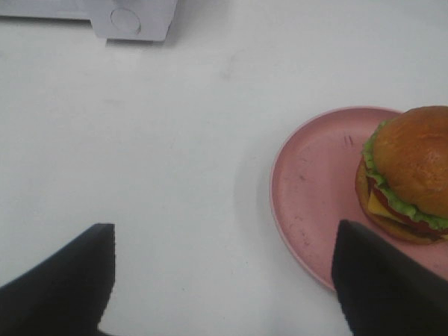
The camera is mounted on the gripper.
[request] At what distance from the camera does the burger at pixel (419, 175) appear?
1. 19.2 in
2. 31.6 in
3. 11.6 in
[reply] 3. 11.6 in
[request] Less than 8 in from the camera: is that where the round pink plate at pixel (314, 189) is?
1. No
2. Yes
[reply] 1. No
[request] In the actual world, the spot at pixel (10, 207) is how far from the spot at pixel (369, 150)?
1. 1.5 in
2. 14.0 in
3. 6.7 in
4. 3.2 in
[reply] 2. 14.0 in
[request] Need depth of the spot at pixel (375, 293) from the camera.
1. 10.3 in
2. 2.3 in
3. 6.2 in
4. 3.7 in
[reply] 4. 3.7 in
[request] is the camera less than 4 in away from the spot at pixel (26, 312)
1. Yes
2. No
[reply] 1. Yes
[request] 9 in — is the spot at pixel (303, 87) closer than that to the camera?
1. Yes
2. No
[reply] 2. No
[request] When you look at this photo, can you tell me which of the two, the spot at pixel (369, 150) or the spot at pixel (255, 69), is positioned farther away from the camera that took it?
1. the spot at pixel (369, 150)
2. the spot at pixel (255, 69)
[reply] 2. the spot at pixel (255, 69)
